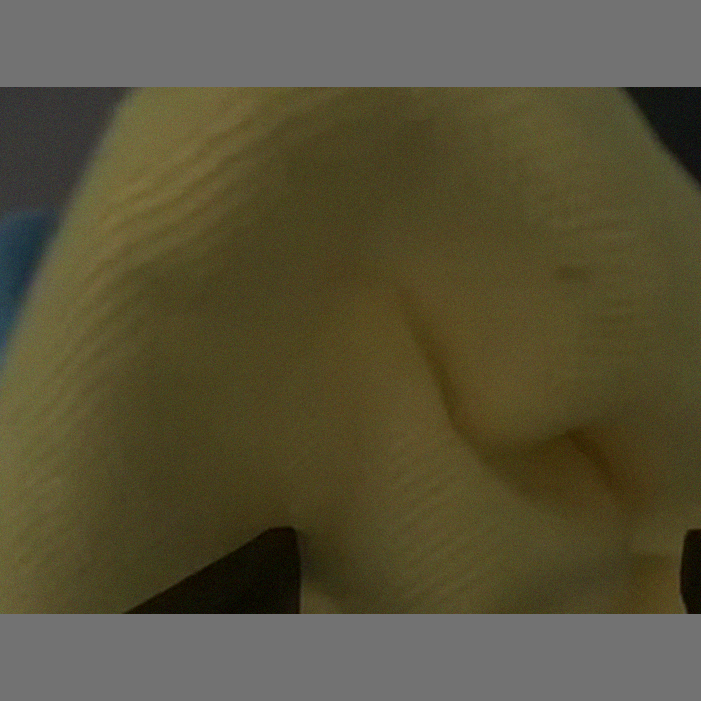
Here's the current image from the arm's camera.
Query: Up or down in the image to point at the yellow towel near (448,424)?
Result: up
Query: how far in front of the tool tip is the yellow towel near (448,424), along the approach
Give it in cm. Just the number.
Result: 0.5
